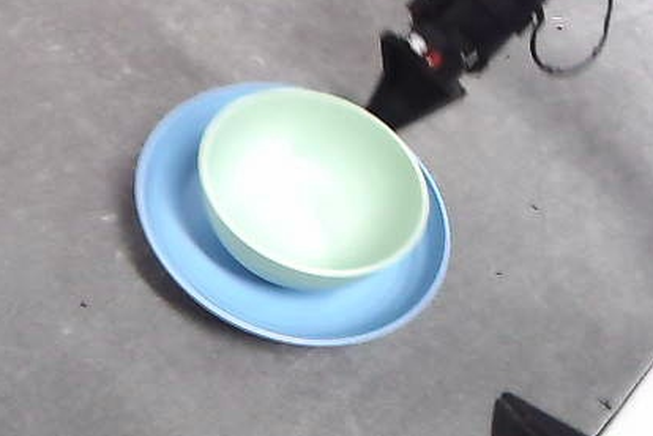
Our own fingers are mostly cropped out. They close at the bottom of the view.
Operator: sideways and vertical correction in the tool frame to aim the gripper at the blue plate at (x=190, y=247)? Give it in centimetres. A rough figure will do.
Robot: Left 3 centimetres, down 9 centimetres
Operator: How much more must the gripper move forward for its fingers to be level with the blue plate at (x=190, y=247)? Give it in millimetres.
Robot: 323 millimetres
